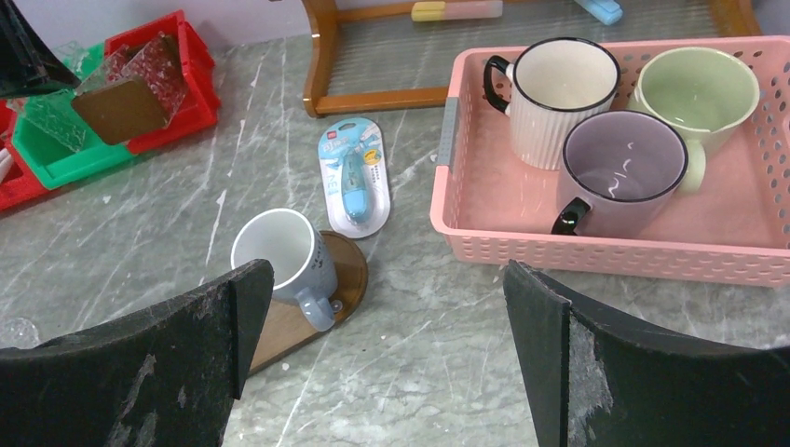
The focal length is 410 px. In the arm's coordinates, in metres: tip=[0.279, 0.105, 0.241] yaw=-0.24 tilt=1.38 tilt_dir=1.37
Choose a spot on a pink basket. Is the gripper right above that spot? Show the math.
Pink basket: at (742, 193)
Spot straight below the gripper: (449, 372)
Error right in the picture ≈ 0.275 m
Error up in the picture ≈ 0.147 m
Picture right, in the arm's axes = (cos(yaw), sin(yaw)) = (cos(-0.24), sin(-0.24)) = (0.971, -0.238)
Picture up, in the arm's axes = (-sin(yaw), cos(yaw)) = (0.238, 0.971)
Move = error right × picture right + error up × picture up = 0.275 × (0.971, -0.238) + 0.147 × (0.238, 0.971) = (0.302, 0.077) m
New position = tip + move = (0.279, 0.105) + (0.302, 0.077) = (0.581, 0.182) m
Distance to move = √(0.302² + 0.077²) = 0.312 m
Lined up (within 0.02 m)? 0.312 ≥ 0.02, so no
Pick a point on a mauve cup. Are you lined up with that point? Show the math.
Mauve cup: at (623, 167)
Spot straight below the gripper: (449, 372)
Error right in the picture ≈ 0.172 m
Error up in the picture ≈ 0.169 m
Picture right, in the arm's axes = (cos(yaw), sin(yaw)) = (cos(-0.24), sin(-0.24)) = (0.971, -0.238)
Picture up, in the arm's axes = (-sin(yaw), cos(yaw)) = (0.238, 0.971)
Move = error right × picture right + error up × picture up = 0.172 × (0.971, -0.238) + 0.169 × (0.238, 0.971) = (0.207, 0.123) m
New position = tip + move = (0.279, 0.105) + (0.207, 0.123) = (0.486, 0.228) m
Distance to move = √(0.207² + 0.123²) = 0.241 m
Lined up (within 0.02 m)? 0.241 ≥ 0.02, so no
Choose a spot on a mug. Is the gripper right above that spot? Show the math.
Mug: at (564, 74)
Spot straight below the gripper: (449, 372)
Error right in the picture ≈ 0.127 m
Error up in the picture ≈ 0.246 m
Picture right, in the arm's axes = (cos(yaw), sin(yaw)) = (cos(-0.24), sin(-0.24)) = (0.971, -0.238)
Picture up, in the arm's axes = (-sin(yaw), cos(yaw)) = (0.238, 0.971)
Move = error right × picture right + error up × picture up = 0.127 × (0.971, -0.238) + 0.246 × (0.238, 0.971) = (0.182, 0.209) m
New position = tip + move = (0.279, 0.105) + (0.182, 0.209) = (0.461, 0.314) m
Distance to move = √(0.182² + 0.209²) = 0.277 m
Lined up (within 0.02 m)? 0.277 ≥ 0.02, so no
